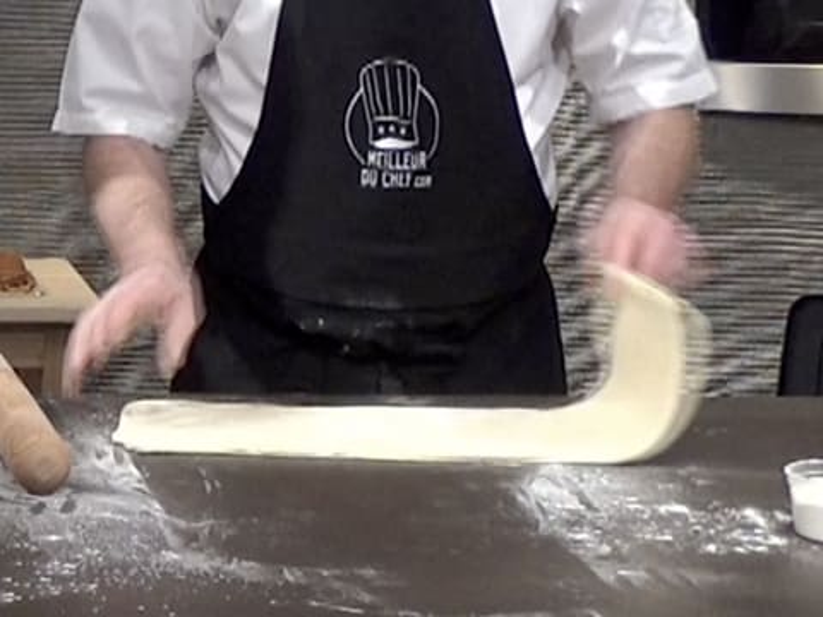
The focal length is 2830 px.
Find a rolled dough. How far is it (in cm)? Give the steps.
Location: (474, 432)
Opposite edges: (119, 443), (700, 376)
Size in pixels = √((700 - 119)² + (443 - 376)²) = 585 px
True size ≈ 58.0 cm
Distance = focal length × true size / size in pixels = 2830 × 58.0 / 585 = 280.6 cm
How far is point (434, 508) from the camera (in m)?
2.620
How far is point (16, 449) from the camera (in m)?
2.405
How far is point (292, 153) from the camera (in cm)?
312.5
